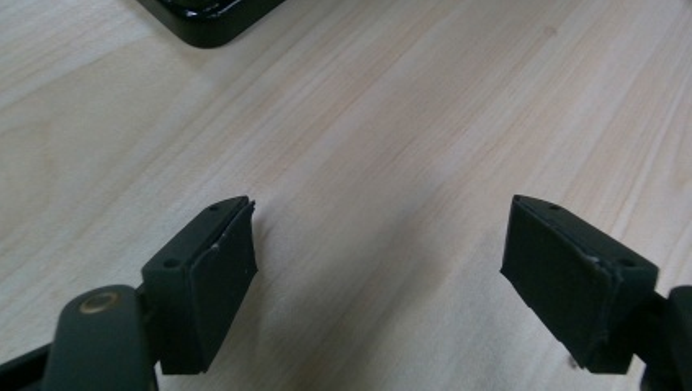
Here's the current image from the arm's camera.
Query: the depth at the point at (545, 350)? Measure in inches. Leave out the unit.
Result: 4.6
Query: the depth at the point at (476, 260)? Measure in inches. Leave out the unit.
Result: 4.8
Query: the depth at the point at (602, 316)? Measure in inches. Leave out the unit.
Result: 2.5
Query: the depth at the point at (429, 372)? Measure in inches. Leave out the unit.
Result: 4.3
